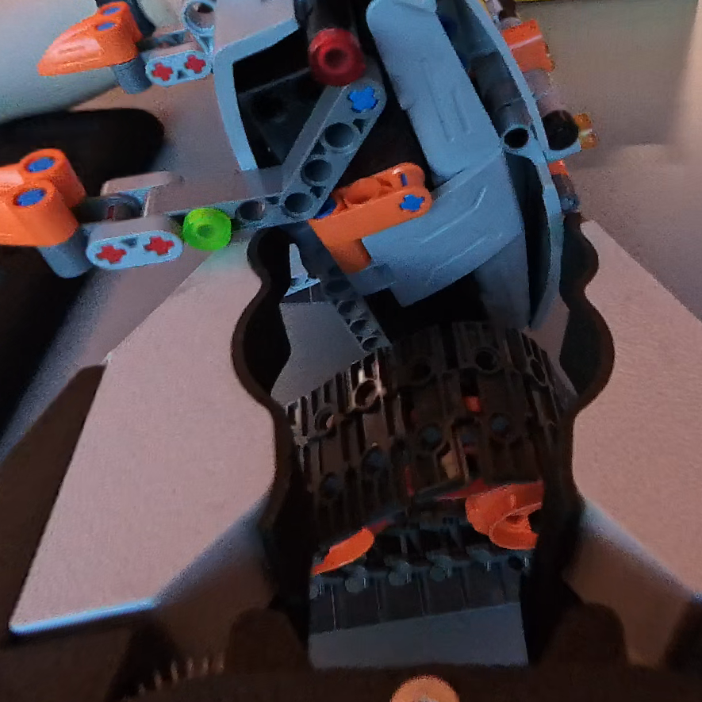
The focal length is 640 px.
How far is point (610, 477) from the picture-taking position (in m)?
0.073

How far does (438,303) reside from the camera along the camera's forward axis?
0.157m

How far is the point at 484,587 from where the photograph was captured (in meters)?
0.181

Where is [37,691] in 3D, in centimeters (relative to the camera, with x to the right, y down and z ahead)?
(-2.6, 2.9, 6.4)

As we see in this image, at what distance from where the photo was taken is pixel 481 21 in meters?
0.104

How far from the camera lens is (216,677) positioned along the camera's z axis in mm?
59

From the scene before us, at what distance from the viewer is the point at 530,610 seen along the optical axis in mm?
186

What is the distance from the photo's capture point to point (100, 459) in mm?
84

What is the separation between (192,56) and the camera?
0.146 m

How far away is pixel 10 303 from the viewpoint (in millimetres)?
285
